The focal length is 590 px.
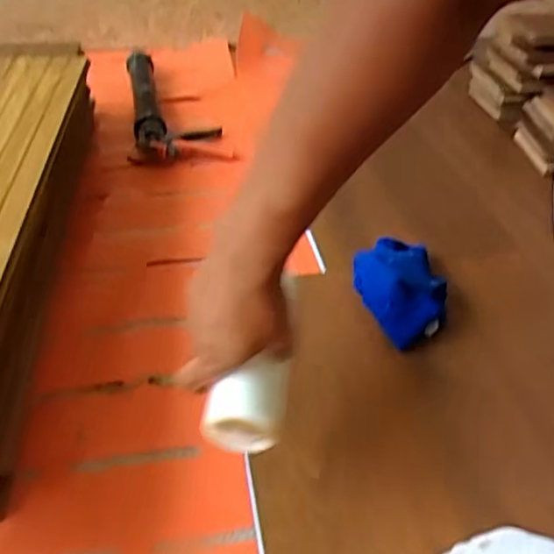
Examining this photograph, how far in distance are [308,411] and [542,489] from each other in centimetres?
24.7

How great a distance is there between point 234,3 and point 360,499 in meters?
1.305

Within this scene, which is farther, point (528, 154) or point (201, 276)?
point (528, 154)

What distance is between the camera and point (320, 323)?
81.8 centimetres

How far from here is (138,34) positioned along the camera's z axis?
1.473m

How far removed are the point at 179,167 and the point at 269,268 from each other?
27.16 inches

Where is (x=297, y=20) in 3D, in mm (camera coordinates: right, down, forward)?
(53, -660, 1513)

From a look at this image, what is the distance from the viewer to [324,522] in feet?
1.786

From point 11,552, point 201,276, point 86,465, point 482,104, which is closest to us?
point 201,276

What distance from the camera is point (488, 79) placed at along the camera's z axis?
46.39 inches

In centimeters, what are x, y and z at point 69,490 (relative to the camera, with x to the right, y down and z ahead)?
(-20.6, 21.2, 58.4)

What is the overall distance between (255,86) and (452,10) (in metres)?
1.170

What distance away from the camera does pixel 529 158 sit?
1.107 metres

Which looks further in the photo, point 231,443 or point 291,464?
point 291,464

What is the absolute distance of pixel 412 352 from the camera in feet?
2.359

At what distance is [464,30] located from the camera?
34.6 cm

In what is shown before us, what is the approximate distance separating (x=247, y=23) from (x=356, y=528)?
1.234 metres

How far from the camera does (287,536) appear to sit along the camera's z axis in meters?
0.526

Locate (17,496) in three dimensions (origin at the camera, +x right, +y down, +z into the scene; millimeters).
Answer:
(-252, 213, 569)

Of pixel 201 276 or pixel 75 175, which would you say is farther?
pixel 75 175

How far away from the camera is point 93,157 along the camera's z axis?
1119 millimetres

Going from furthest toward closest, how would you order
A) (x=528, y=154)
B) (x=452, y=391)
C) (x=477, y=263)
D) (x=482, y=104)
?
1. (x=482, y=104)
2. (x=528, y=154)
3. (x=477, y=263)
4. (x=452, y=391)

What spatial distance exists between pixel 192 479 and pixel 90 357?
0.254 m
